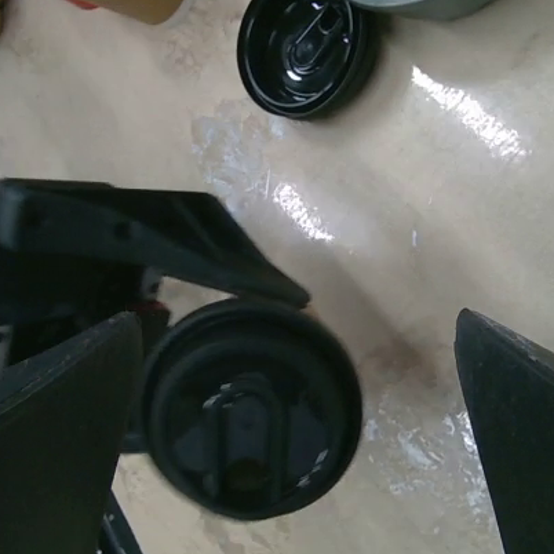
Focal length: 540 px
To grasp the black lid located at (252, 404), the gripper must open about 8 cm.
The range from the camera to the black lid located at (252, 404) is 20 cm.
